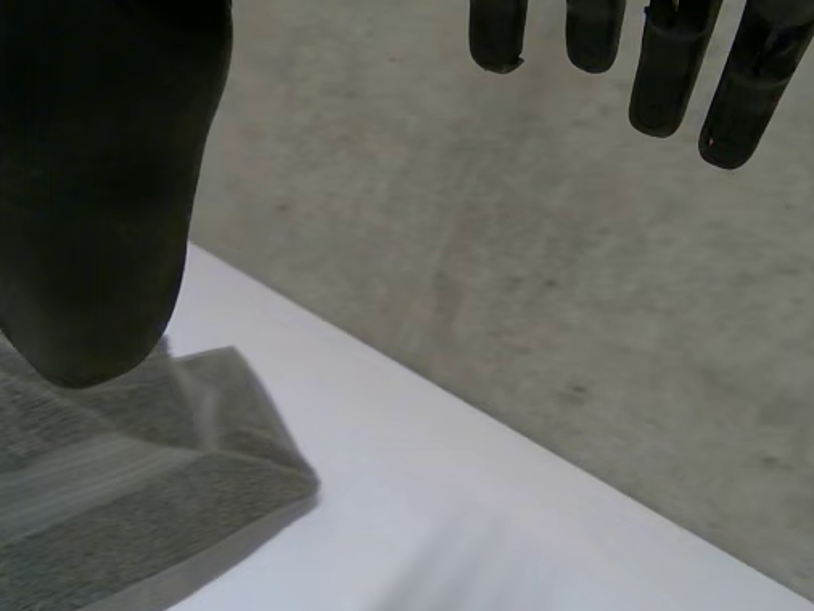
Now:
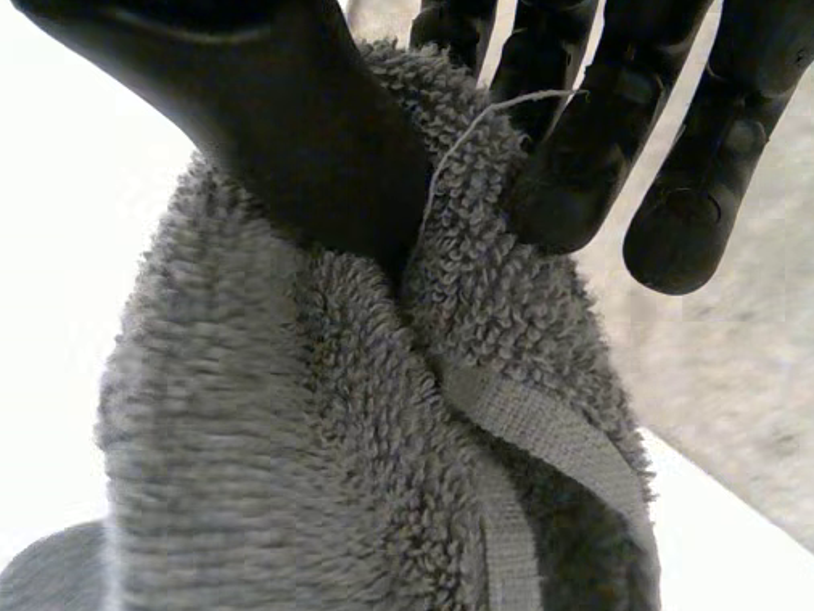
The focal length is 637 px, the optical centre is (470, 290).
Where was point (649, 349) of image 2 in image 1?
[458, 325]
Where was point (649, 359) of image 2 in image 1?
[459, 334]
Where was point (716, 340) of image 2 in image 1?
[516, 310]
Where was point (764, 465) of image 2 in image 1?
[563, 414]
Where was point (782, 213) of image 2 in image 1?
[562, 196]
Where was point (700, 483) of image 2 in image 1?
[512, 438]
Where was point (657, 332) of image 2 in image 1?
[464, 308]
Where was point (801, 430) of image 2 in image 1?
[591, 380]
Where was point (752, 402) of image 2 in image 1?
[548, 362]
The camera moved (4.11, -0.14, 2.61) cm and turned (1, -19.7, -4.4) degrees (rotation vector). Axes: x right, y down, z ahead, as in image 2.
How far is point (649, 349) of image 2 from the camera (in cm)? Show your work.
In image 1: (458, 325)
Lens distortion: small
With the camera's turn undone = (458, 325) rotated by (-1, 19.7, 4.4) degrees = (681, 346)
Parallax in x = 681 - 649 = 32 px
Pixels from centre = 681 - 470 = 211 px
Depth = (focal length × move right - pixels from centre × move ahead) / parallax = (637 × 4.11 - 211 × 2.61) / 32 = (2618.07 - 550.71) / 32 = 2067.36 / 32 = 64.6 cm
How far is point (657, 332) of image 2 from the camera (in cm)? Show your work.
In image 1: (464, 308)
Lens distortion: small
With the camera's turn undone = (464, 308) rotated by (-1, 19.7, 4.4) degrees = (689, 329)
Parallax in x = 689 - 657 = 32 px
Pixels from centre = 689 - 470 = 219 px
Depth = (focal length × move right - pixels from centre × move ahead) / parallax = (637 × 4.11 - 219 × 2.61) / 32 = (2618.07 - 571.59) / 32 = 2046.48 / 32 = 64.0 cm
